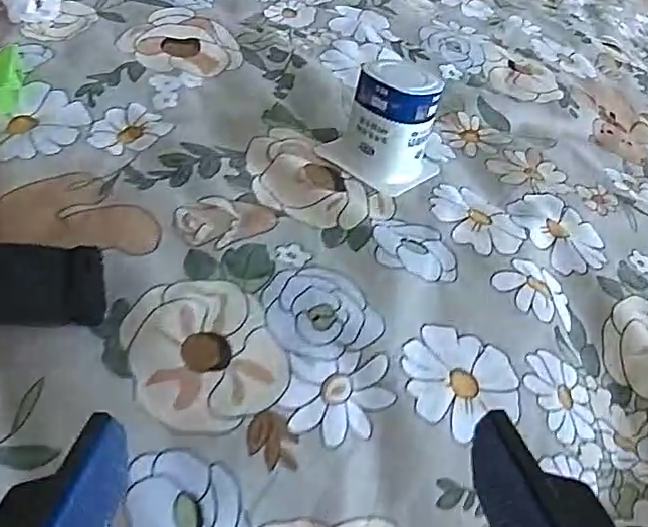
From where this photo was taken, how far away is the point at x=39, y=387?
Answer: around 22.6 cm
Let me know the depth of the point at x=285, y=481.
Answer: around 22.6 cm
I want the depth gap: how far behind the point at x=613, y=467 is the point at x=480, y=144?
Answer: around 16.2 cm
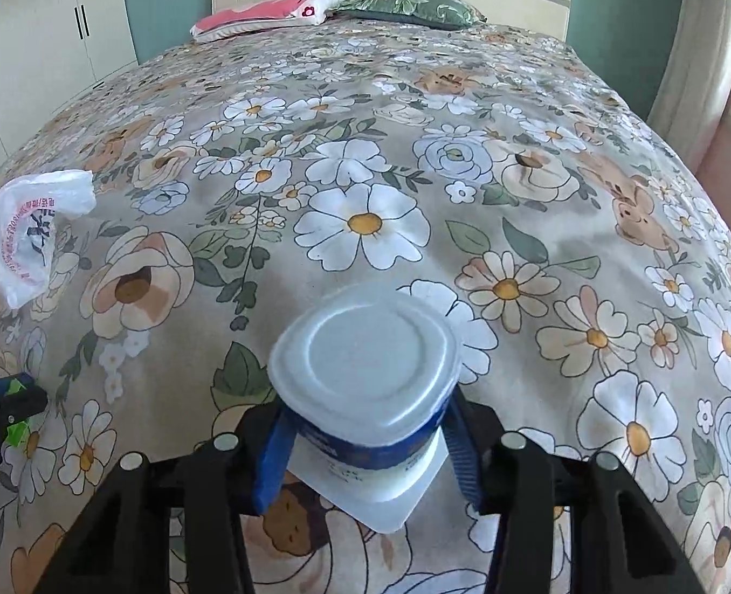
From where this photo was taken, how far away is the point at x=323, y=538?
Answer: around 9.5 cm
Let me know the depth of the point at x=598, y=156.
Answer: around 27.6 cm
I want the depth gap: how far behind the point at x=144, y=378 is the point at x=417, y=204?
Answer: around 7.4 cm
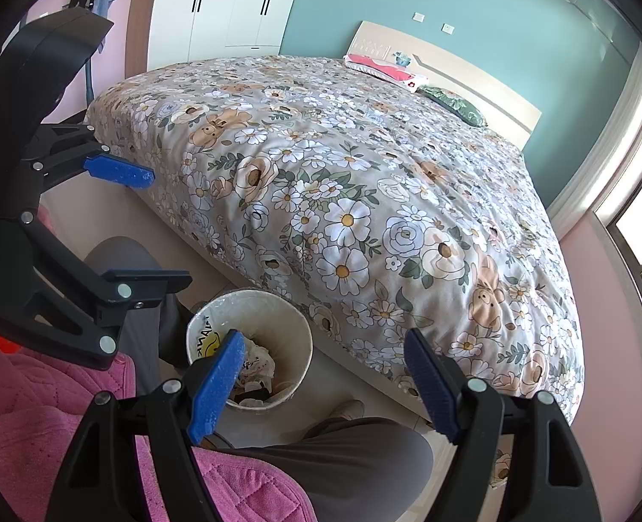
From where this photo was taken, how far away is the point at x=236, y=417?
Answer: around 60.9 cm
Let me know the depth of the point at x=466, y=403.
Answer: around 6.7 cm
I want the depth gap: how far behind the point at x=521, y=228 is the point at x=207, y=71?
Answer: around 23.4 cm
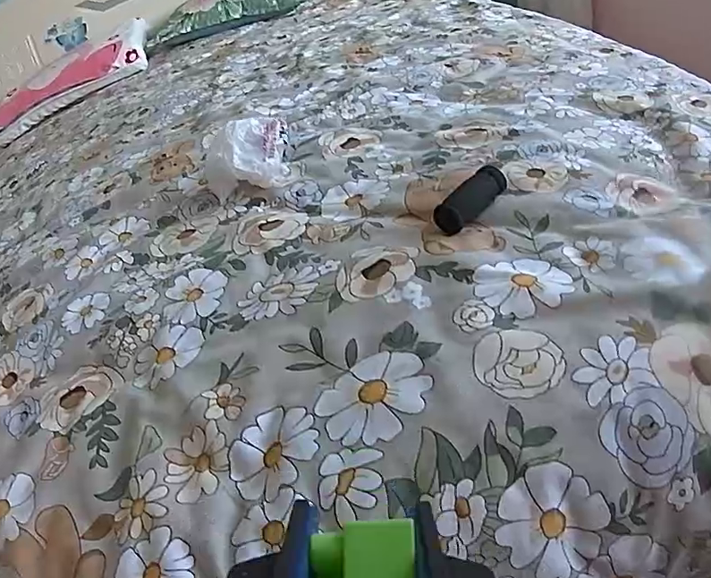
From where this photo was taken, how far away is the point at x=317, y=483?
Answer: around 33.7 cm
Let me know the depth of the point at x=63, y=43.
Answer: around 180.1 cm
